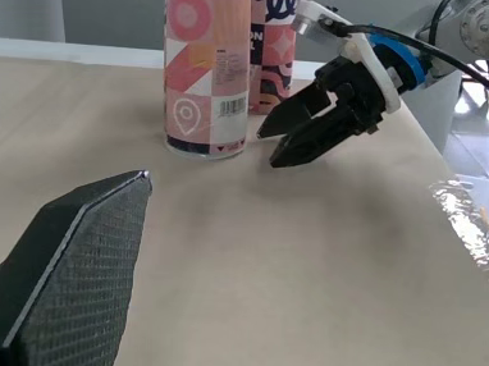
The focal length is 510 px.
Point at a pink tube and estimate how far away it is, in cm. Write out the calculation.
Location: (206, 60)
Endpoints: (163, 60), (248, 61)
Size in pixels = √((248 - 163)² + (61 - 60)²) = 85 px
Physical size ≈ 6.7 cm
Depth = focal length × physical size / size in pixels = 510 × 6.7 / 85 = 40.2 cm
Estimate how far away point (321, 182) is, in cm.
39.7
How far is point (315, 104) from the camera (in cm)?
44.8
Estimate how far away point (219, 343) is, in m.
0.240
